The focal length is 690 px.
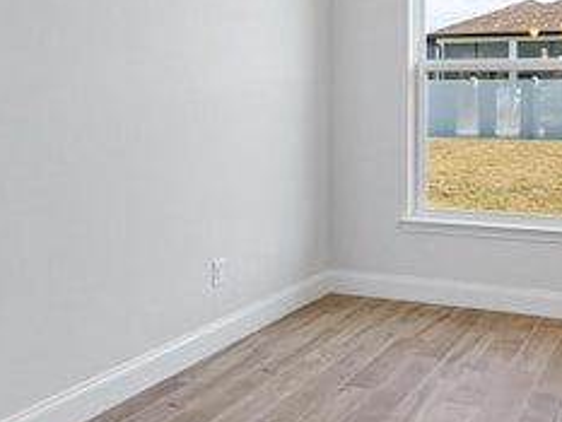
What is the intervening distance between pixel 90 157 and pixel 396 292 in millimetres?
2126

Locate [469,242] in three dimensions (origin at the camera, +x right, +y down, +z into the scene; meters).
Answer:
(1.14, 0.19, 4.00)

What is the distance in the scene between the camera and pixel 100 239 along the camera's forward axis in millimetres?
2926

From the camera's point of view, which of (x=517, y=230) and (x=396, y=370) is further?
(x=517, y=230)

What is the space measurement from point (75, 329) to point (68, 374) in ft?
0.54

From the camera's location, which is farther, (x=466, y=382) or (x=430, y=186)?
(x=430, y=186)

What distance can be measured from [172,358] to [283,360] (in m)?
0.50

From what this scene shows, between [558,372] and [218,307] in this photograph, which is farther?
[218,307]

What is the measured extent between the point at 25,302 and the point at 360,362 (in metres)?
1.44

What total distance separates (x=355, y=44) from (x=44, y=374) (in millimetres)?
2537

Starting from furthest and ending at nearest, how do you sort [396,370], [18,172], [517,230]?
[517,230] > [396,370] > [18,172]

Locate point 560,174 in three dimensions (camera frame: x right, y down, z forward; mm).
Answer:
(1632, -206, 3752)

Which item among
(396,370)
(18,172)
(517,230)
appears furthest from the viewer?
(517,230)

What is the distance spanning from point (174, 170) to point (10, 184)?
814mm

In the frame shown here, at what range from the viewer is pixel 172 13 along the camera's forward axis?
3161 millimetres

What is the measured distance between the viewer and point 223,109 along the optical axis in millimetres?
3519

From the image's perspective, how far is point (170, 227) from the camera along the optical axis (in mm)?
3259

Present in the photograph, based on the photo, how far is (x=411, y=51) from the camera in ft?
13.4

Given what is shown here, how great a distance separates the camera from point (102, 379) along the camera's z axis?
2.98 m

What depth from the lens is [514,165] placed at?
12.8 feet

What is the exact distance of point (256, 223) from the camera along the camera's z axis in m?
3.83

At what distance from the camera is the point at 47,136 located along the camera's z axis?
268 centimetres

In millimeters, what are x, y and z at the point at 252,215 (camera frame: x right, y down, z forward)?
(-119, 15, 3786)
